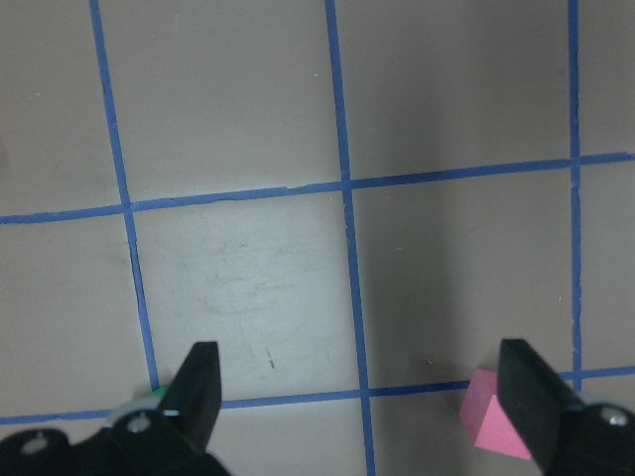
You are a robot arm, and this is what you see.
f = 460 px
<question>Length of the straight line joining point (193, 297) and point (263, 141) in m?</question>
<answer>0.185 m</answer>
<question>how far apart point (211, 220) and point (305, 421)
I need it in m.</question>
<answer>0.247 m</answer>
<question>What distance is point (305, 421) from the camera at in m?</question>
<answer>0.515 m</answer>
